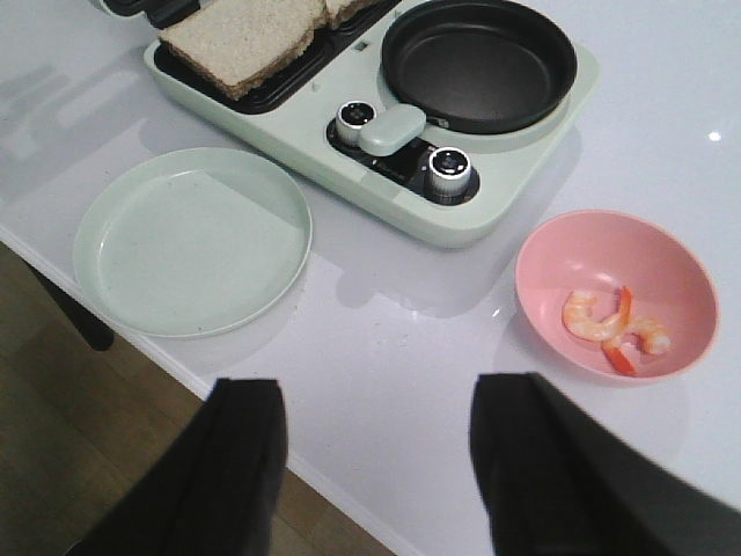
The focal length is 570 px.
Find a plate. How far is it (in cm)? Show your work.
Pixel: (193, 242)
Edges: (74, 242), (310, 242)
Apparent size = 310 - 74 = 236 px
Actual size: about 18.4 cm
Depth = focal length * actual size / apparent size = 570 * 18.4 / 236 = 44.4 cm
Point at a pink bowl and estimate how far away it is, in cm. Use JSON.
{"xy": [600, 251], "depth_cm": 43.4}
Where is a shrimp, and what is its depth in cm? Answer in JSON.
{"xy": [580, 323], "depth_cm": 41.9}
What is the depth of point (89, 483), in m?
1.12
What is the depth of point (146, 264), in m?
0.46
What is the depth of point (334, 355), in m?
0.42
